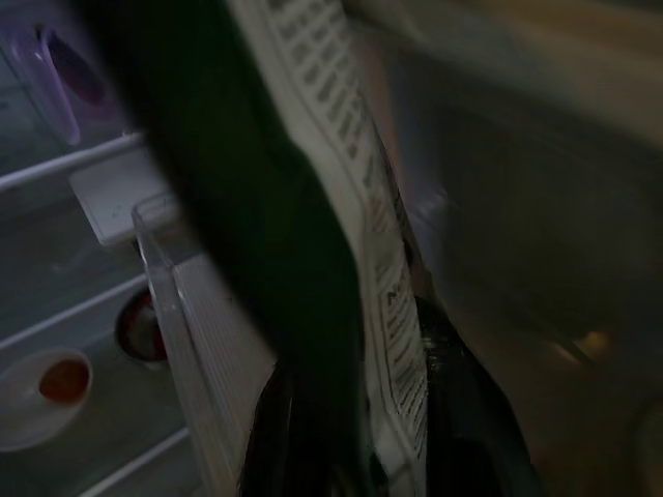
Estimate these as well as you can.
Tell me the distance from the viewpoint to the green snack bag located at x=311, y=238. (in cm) Its depth is about 5.7 cm.
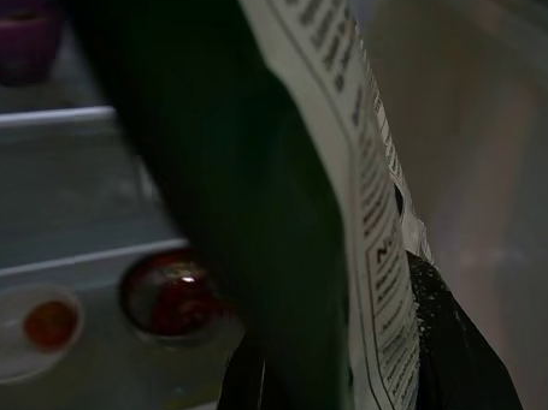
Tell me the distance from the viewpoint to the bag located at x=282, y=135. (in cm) Its depth is about 5.0 cm.
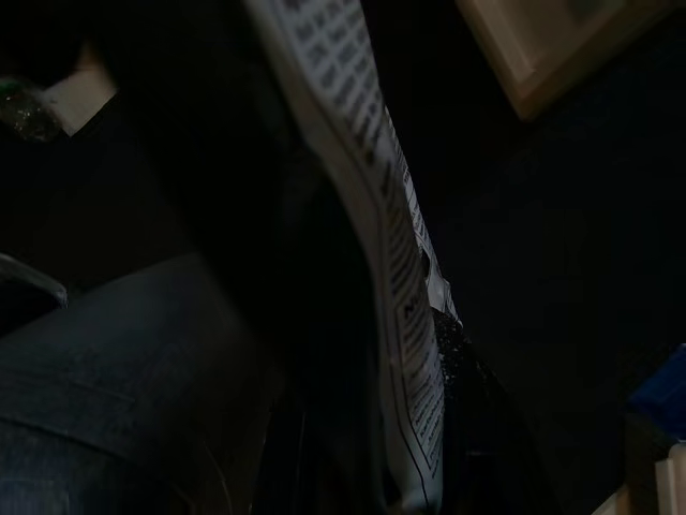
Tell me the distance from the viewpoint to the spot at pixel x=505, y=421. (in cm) Its depth is about 6.6 cm.
